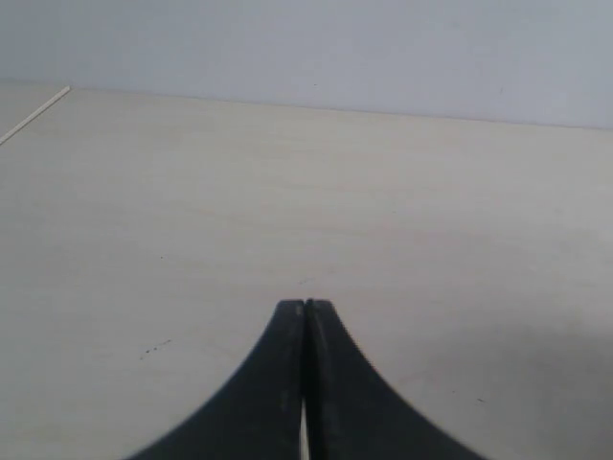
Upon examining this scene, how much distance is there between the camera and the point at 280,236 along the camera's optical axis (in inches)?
16.83

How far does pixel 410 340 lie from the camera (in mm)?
338

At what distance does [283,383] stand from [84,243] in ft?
1.228

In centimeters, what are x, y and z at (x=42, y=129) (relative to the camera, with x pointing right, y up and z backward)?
(-31.4, 9.4, -57.0)

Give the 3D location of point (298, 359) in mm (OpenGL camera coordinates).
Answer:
(-1, -28, -89)

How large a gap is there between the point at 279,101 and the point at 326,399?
62.4 cm

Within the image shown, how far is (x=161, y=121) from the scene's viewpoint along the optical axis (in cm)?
61.0

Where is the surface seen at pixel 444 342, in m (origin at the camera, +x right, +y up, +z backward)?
(0.100, -0.096, -0.338)

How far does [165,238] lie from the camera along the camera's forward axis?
41.6 centimetres

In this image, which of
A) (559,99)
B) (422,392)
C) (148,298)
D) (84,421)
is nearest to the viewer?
(84,421)

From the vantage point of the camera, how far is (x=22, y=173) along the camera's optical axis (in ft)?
1.599

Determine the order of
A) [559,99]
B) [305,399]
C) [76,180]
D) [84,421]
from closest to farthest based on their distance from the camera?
1. [305,399]
2. [84,421]
3. [76,180]
4. [559,99]

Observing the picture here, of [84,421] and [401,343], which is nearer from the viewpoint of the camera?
[84,421]

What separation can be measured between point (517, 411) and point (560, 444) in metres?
0.028

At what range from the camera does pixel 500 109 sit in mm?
663

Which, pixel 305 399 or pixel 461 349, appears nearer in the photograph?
pixel 305 399

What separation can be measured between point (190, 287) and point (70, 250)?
0.370ft

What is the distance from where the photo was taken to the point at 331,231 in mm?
438

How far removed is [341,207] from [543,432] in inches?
9.96

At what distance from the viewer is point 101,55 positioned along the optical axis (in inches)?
25.27

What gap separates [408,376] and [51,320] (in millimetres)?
251

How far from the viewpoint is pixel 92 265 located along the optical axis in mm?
383

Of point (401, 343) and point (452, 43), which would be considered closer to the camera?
point (401, 343)
